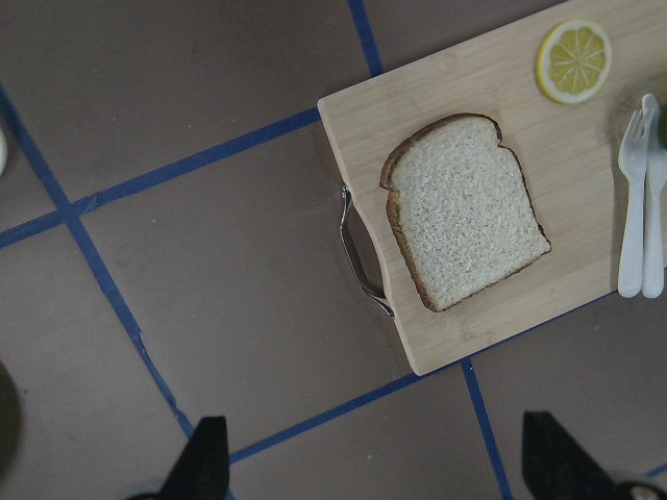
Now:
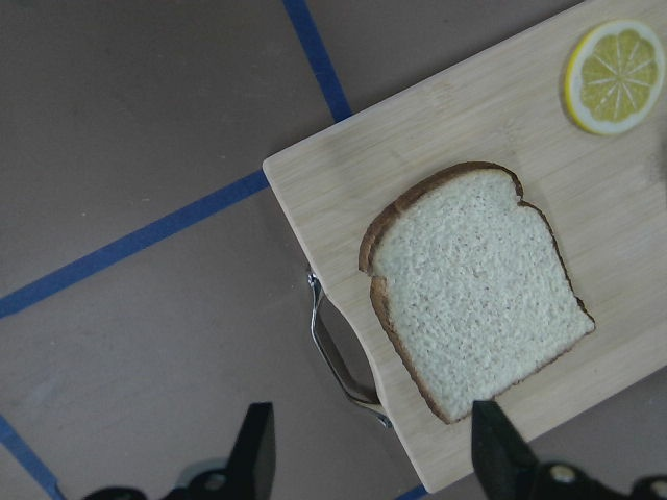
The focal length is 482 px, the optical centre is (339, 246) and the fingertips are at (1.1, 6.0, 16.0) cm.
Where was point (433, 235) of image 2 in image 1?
[435, 163]
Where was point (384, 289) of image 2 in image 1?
[397, 199]
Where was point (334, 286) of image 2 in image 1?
[360, 197]
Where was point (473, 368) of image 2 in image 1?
[458, 270]
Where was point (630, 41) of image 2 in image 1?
[586, 35]
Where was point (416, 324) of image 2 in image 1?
[418, 230]
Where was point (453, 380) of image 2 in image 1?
[442, 278]
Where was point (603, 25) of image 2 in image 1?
[567, 22]
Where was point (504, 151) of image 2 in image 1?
[491, 108]
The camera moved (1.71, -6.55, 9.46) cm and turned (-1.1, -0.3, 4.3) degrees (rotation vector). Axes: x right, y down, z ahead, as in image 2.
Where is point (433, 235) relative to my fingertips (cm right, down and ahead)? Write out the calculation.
Match in image 1: (435, 163)
Lens distortion: small
Corrected for the turn = (435, 163) rotated by (1.1, 0.3, -4.3) degrees = (431, 146)
Shift in y = 146 − 235 = -89 px
Pixels from centre = 146 − 246 = -100 px
Depth = (focal length × move down − pixels from centre × move ahead) / shift = (482 × (-6.55) − (-100) × 9.46) / (-89) = (-3157.1 − (-946)) / (-89) = -2211.1 / (-89) = 24.8 cm
Right of the camera = (x − centre x) × depth / focal length = (433 − 339) × 24.8 / 482 = 4.8 cm
Down from the camera = (y − centre y) × depth / focal length = (235 − 246) × 24.8 / 482 = -0.6 cm
Offset = (right, down, depth) − fingertips = (4.8, -0.6, 24.8) − (1.1, 6.0, 16.0) = (3.7, -6.6, 8.8) cm
Would closing now pinch that exact spot? no
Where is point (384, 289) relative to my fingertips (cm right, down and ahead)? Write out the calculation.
Match in image 1: (397, 199)
Lens distortion: small
Corrected for the turn = (397, 199) rotated by (1.1, 0.3, -4.3) degrees = (396, 185)
Shift in y = 185 − 289 = -104 px
Pixels from centre = 185 − 246 = -61 px
Depth = (focal length × move down − pixels from centre × move ahead) / shift = (482 × (-6.55) − (-61) × 9.46) / (-104) = (-3157.1 − (-577.06)) / (-104) = -2580.04 / (-104) = 24.8 cm
Right of the camera = (x − centre x) × depth / focal length = (384 − 339) × 24.8 / 482 = 2.3 cm
Down from the camera = (y − centre y) × depth / focal length = (289 − 246) × 24.8 / 482 = 2.2 cm
Offset = (right, down, depth) − fingertips = (2.3, 2.2, 24.8) − (1.1, 6.0, 16.0) = (1.2, -3.8, 8.8) cm
Would closing now pinch that exact spot? no
